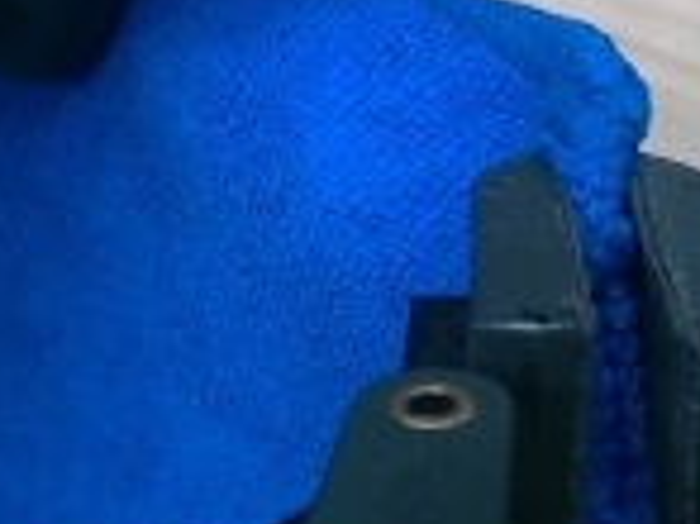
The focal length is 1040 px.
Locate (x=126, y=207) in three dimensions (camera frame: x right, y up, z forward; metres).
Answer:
(-0.031, 0.008, 0.154)

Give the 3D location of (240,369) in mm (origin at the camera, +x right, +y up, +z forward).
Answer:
(-13, -13, 137)

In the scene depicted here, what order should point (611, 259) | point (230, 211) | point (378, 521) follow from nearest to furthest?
1. point (378, 521)
2. point (611, 259)
3. point (230, 211)

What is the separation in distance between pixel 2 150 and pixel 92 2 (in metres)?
0.03

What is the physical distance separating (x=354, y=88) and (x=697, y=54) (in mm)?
146

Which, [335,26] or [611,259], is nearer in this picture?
[611,259]

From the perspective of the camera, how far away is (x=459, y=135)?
111mm

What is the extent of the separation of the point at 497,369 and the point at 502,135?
0.130 ft

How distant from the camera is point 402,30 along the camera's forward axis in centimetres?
12.0

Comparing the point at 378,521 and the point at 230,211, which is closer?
the point at 378,521

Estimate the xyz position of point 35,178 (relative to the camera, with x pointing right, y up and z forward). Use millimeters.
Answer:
(-45, 13, 159)

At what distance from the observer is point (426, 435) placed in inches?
2.59

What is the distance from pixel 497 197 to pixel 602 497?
2.7 centimetres

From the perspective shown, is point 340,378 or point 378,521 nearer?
point 378,521

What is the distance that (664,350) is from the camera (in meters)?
0.08

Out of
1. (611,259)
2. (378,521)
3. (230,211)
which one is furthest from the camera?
(230,211)

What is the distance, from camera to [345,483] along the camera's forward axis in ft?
0.20

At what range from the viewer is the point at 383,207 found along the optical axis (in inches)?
4.64

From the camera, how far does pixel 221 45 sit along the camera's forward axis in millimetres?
144

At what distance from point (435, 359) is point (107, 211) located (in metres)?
0.09

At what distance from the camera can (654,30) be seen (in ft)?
0.80

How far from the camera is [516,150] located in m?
0.11
